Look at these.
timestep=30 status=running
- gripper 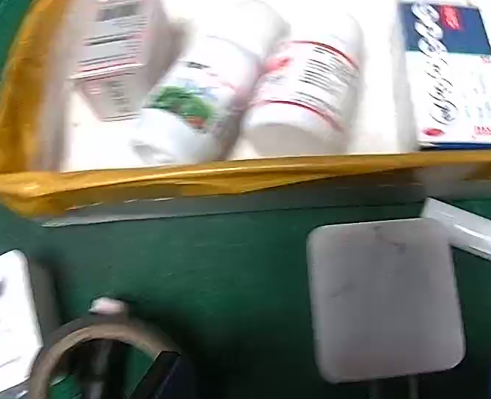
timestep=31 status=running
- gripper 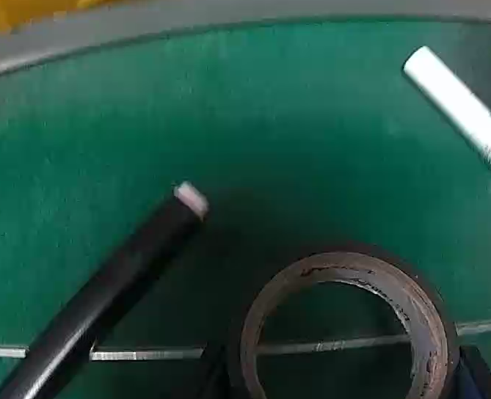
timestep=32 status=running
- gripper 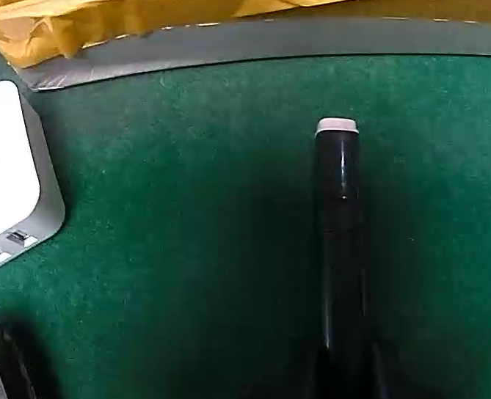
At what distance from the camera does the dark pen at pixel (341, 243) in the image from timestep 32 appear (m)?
about 0.12 m
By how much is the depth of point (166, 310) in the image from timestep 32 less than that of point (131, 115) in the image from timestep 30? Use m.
0.06 m
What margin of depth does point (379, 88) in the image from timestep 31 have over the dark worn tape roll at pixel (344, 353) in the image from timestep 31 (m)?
about 0.04 m
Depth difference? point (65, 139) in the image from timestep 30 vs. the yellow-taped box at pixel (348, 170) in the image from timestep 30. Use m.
about 0.07 m
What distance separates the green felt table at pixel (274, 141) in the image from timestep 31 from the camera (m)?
about 0.17 m
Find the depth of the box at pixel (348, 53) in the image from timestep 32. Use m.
about 0.15 m
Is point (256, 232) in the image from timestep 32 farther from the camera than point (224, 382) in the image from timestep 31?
yep
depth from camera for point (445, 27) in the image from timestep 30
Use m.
about 0.15 m
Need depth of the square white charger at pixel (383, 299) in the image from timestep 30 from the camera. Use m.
about 0.13 m
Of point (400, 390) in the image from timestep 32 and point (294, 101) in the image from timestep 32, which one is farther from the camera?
point (294, 101) in the image from timestep 32
